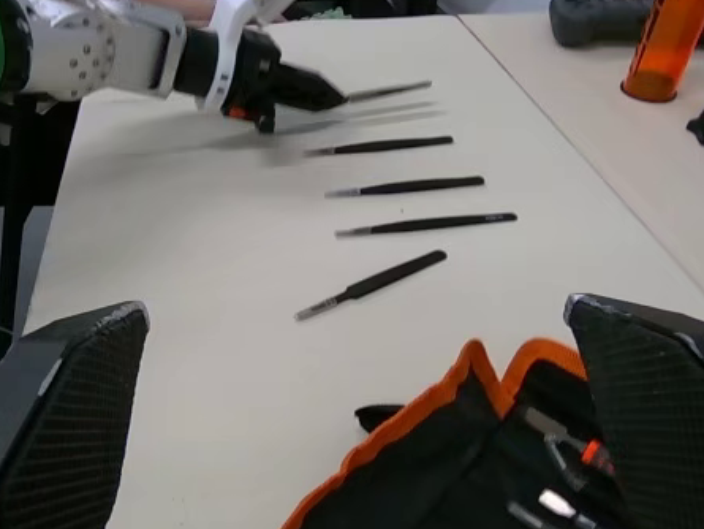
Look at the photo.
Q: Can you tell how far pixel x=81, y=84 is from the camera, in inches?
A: 14.8 inches
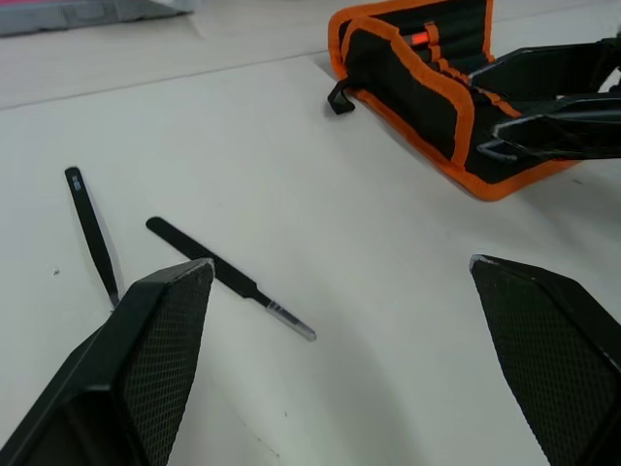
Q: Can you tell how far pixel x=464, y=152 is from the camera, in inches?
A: 9.5 inches
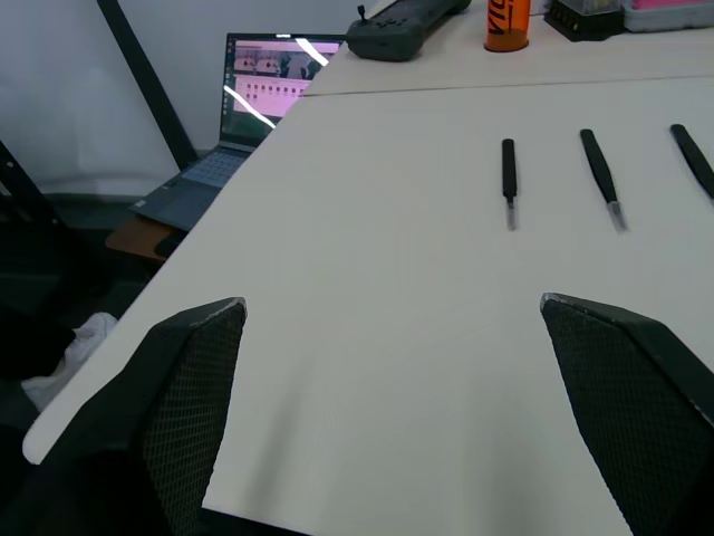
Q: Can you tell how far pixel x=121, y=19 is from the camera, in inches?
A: 37.6 inches
